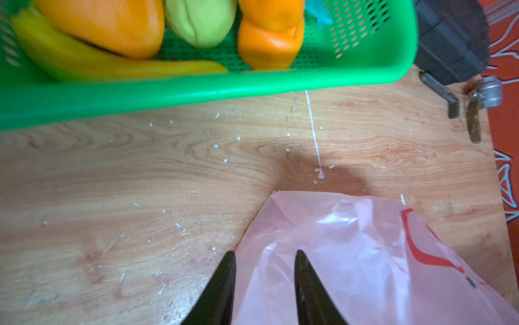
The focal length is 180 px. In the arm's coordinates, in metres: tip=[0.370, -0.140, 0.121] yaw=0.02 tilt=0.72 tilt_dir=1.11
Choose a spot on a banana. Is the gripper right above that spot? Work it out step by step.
Banana: at (74, 62)
Spot straight below the gripper: (223, 224)
Gap right in the image ≈ -0.116 m
Gap up in the image ≈ 0.116 m
Image right, in the arm's axes = (cos(yaw), sin(yaw)) = (cos(0.02), sin(0.02)) = (1.000, 0.020)
Image up, in the arm's axes = (-sin(yaw), cos(yaw)) = (-0.020, 1.000)
Move = gap right · image right + gap up · image up = -0.116 · (1.000, 0.020) + 0.116 · (-0.020, 1.000) = (-0.118, 0.114) m
New position = tip + move = (0.370, -0.140) + (-0.118, 0.114) = (0.252, -0.026) m
Distance to move = √((-0.118)² + 0.114²) = 0.164 m
Lined up (within 0.02 m)? 0.164 ≥ 0.02, so no
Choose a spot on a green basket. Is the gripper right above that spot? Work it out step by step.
Green basket: at (361, 51)
Spot straight below the gripper: (223, 224)
Gap right in the image ≈ 0.152 m
Gap up in the image ≈ 0.191 m
Image right, in the arm's axes = (cos(yaw), sin(yaw)) = (cos(0.02), sin(0.02)) = (1.000, 0.020)
Image up, in the arm's axes = (-sin(yaw), cos(yaw)) = (-0.020, 1.000)
Move = gap right · image right + gap up · image up = 0.152 · (1.000, 0.020) + 0.191 · (-0.020, 1.000) = (0.148, 0.194) m
New position = tip + move = (0.370, -0.140) + (0.148, 0.194) = (0.518, 0.054) m
Distance to move = √(0.148² + 0.194²) = 0.244 m
Lined up (within 0.02 m)? 0.244 ≥ 0.02, so no
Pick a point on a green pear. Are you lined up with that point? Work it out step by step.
Green pear: at (199, 20)
Spot straight below the gripper: (223, 224)
Gap right in the image ≈ -0.037 m
Gap up in the image ≈ 0.169 m
Image right, in the arm's axes = (cos(yaw), sin(yaw)) = (cos(0.02), sin(0.02)) = (1.000, 0.020)
Image up, in the arm's axes = (-sin(yaw), cos(yaw)) = (-0.020, 1.000)
Move = gap right · image right + gap up · image up = -0.037 · (1.000, 0.020) + 0.169 · (-0.020, 1.000) = (-0.040, 0.168) m
New position = tip + move = (0.370, -0.140) + (-0.040, 0.168) = (0.330, 0.028) m
Distance to move = √((-0.040)² + 0.168²) = 0.173 m
Lined up (within 0.02 m)? 0.173 ≥ 0.02, so no
